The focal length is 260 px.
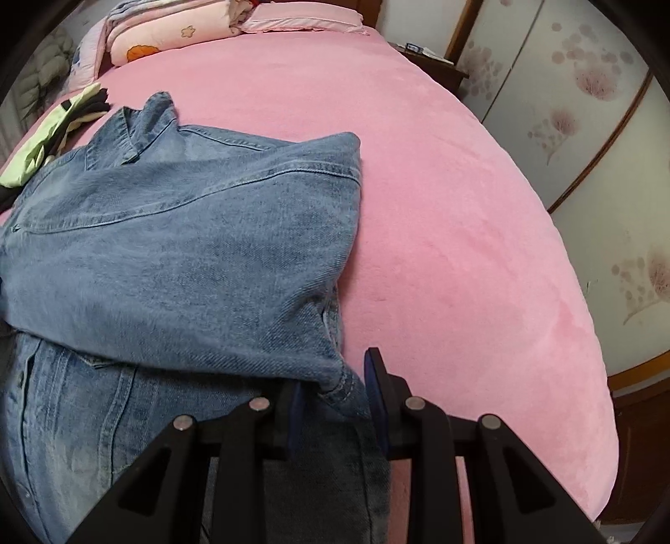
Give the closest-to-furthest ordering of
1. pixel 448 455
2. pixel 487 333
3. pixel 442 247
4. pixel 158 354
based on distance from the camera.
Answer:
1. pixel 448 455
2. pixel 158 354
3. pixel 487 333
4. pixel 442 247

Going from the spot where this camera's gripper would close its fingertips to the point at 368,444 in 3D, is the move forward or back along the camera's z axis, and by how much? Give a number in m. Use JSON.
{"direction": "back", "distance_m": 0.020}

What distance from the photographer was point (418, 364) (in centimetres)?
14.0

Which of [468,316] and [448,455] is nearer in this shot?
[448,455]

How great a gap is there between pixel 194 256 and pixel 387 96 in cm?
42.3

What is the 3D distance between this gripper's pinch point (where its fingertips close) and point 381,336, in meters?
0.031

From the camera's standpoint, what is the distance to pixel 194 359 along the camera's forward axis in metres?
0.103

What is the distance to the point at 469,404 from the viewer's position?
13.2cm

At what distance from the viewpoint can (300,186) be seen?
0.532 ft

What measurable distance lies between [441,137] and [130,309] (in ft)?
1.299

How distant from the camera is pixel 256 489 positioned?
0.045 metres

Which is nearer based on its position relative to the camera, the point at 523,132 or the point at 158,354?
the point at 158,354

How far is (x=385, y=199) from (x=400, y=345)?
12.3cm

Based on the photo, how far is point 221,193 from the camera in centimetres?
16.7

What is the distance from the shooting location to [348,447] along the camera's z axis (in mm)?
107

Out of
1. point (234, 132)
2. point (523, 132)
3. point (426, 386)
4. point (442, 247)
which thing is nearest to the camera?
point (426, 386)

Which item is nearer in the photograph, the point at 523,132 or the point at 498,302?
the point at 498,302

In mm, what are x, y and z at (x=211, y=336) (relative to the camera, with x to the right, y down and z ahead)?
(-60, 23, 111)

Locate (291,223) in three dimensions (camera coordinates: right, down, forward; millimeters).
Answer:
(-27, -38, 150)

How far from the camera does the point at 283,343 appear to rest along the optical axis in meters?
0.116

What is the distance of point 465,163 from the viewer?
274 mm

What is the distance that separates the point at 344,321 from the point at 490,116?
1546mm

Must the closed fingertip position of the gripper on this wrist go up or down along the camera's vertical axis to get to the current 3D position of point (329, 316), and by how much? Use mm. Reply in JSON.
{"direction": "up", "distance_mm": 21}

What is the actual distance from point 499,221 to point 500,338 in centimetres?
14.0

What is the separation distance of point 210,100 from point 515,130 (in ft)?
4.284

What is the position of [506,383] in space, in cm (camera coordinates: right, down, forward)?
(11.9, 6.7, 14.2)

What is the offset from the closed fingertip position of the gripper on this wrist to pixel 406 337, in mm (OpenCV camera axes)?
(41, -7, 18)
